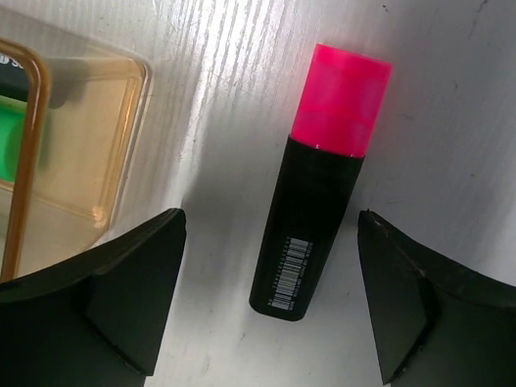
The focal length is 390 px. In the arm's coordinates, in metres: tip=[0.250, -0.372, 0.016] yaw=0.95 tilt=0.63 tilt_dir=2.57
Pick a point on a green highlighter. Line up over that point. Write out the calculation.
Green highlighter: at (0, 122)
Where the gripper would land: (269, 219)
Offset right in the image ≈ -0.092 m
Offset up in the image ≈ 0.039 m
Image right, in the arm's axes = (cos(yaw), sin(yaw)) = (cos(0.95), sin(0.95)) = (0.582, 0.813)
Image up, in the arm's axes = (-sin(yaw), cos(yaw)) = (-0.813, 0.582)
Move = offset right × image right + offset up × image up = -0.092 × (0.582, 0.813) + 0.039 × (-0.813, 0.582) = (-0.085, -0.052) m
Goal = tip + move = (0.250, -0.372) + (-0.085, -0.052) = (0.165, -0.424) m
Distance to move = √((-0.085)² + (-0.052)²) = 0.100 m
Already lined up (within 0.02 m)? 0.100 ≥ 0.02, so no
